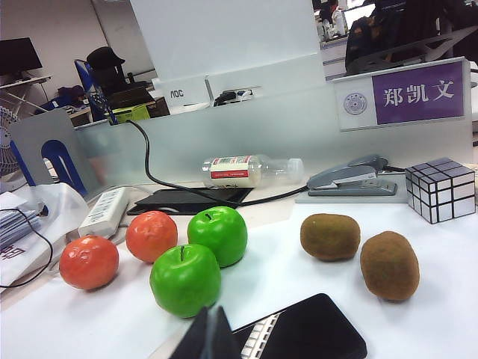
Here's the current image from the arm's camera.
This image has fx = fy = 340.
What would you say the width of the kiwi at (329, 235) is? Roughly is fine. around 67 millimeters
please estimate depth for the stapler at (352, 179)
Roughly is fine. around 529 millimeters
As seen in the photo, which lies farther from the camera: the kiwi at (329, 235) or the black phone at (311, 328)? the kiwi
